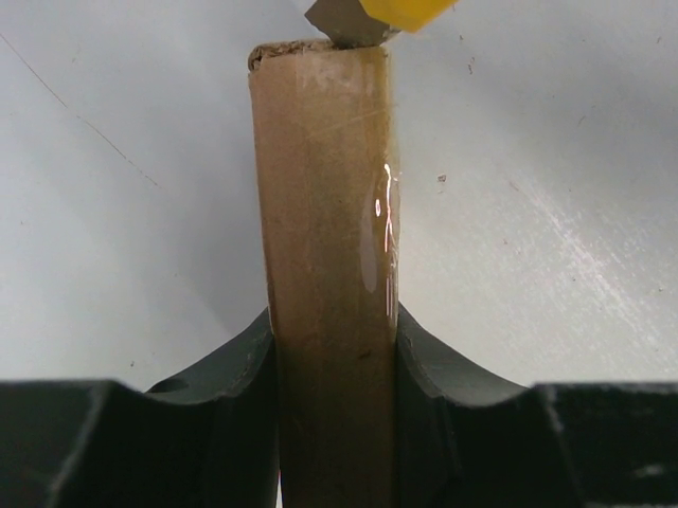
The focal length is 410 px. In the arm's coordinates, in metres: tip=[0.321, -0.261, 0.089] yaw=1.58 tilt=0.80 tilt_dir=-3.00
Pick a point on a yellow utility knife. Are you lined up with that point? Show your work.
Yellow utility knife: at (354, 23)
Spot straight below the gripper: (333, 309)
Offset right in the image ≈ 0.013 m
Offset up in the image ≈ 0.072 m
Image right, in the arm's axes = (cos(yaw), sin(yaw)) = (cos(1.58), sin(1.58)) = (-0.009, 1.000)
Image up, in the arm's axes = (-sin(yaw), cos(yaw)) = (-1.000, -0.009)
Move = offset right × image right + offset up × image up = 0.013 × (-0.009, 1.000) + 0.072 × (-1.000, -0.009) = (-0.072, 0.012) m
Target = tip + move = (0.321, -0.261) + (-0.072, 0.012) = (0.249, -0.249) m
Length of the move = √((-0.072)² + 0.012²) = 0.073 m
Lined up (within 0.02 m)? 0.073 ≥ 0.02, so no
